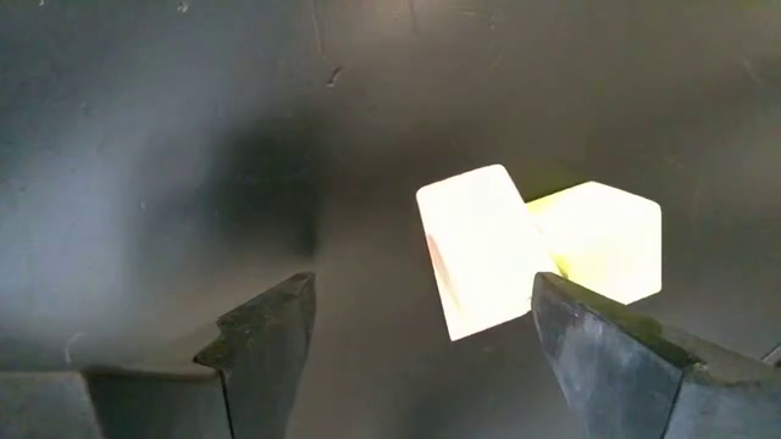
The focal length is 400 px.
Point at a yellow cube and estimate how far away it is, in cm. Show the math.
Position in the image: (605, 238)
Endpoints: (552, 261), (661, 224)
Size in pixels = sqrt((661 - 552)**2 + (261 - 224)**2) = 115 px
Real size ~ 3.3 cm
Depth = focal length * real size / size in pixels = 400 * 3.3 / 115 = 11.5 cm
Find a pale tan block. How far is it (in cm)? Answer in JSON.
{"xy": [481, 249], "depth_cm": 10.3}
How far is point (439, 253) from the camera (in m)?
0.11
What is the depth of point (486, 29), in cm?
10.4
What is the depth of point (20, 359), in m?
0.11
